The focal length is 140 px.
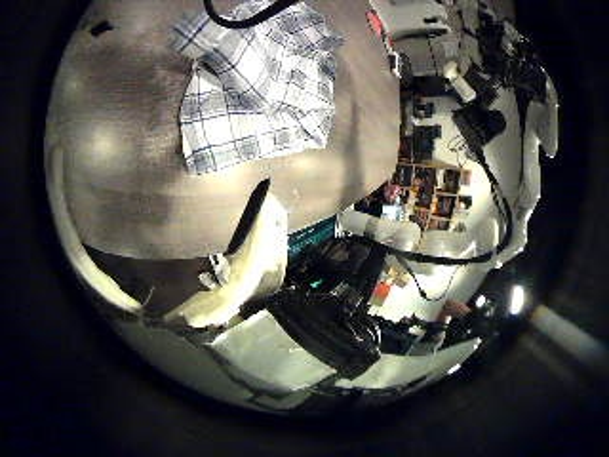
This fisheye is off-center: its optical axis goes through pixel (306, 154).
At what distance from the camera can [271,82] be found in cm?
16.8

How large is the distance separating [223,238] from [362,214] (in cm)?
52.0

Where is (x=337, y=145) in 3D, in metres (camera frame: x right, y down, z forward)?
(0.080, -0.022, 0.370)

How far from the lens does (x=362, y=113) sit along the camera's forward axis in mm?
464

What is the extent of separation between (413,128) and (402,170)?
724mm

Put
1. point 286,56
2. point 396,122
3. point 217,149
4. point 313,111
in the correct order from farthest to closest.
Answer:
point 396,122
point 313,111
point 286,56
point 217,149

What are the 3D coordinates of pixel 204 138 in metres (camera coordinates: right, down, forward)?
(-0.111, -0.018, 0.136)

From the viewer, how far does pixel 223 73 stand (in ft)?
0.364

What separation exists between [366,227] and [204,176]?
0.541 meters

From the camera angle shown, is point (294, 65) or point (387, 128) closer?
point (294, 65)

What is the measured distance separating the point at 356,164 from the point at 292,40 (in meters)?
0.389

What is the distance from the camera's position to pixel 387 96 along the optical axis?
68.7 cm

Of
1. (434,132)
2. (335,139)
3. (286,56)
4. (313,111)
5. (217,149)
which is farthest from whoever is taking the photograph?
(434,132)

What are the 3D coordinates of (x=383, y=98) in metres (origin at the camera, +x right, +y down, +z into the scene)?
(0.380, -0.278, 0.634)

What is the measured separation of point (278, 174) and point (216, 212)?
0.119 metres

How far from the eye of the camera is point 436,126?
169.8 centimetres

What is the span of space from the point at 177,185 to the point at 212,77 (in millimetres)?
139

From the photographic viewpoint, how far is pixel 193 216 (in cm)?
15.1

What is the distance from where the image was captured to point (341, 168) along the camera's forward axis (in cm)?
39.0

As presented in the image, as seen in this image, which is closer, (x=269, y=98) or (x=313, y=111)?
(x=269, y=98)

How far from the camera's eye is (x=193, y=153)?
12.7 centimetres

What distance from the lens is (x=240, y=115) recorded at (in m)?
0.167
